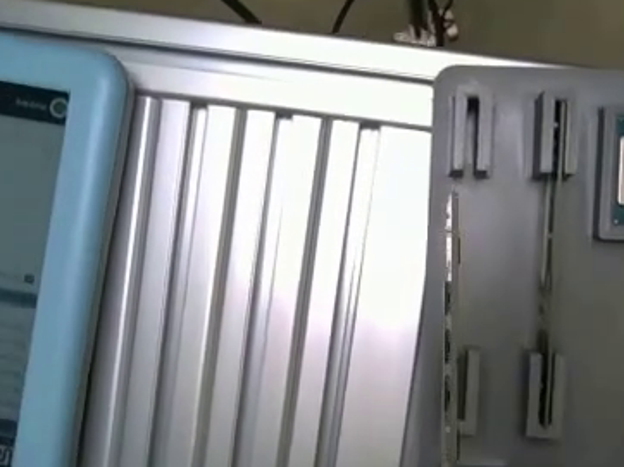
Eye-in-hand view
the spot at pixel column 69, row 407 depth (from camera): 11.8 in
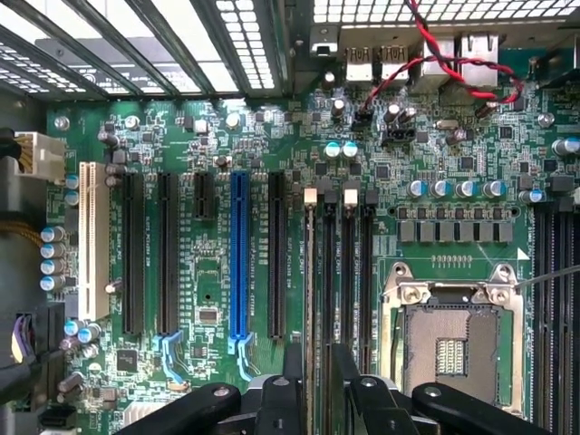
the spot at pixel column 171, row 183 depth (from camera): 7.7 in
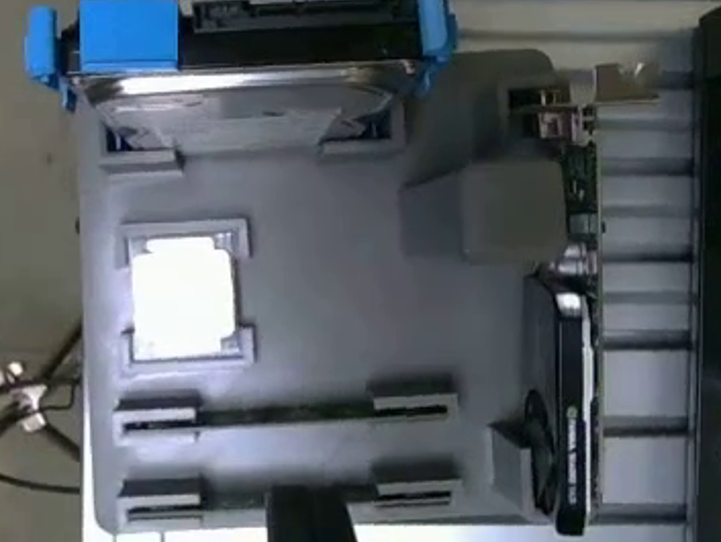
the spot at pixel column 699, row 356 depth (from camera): 14.9 in
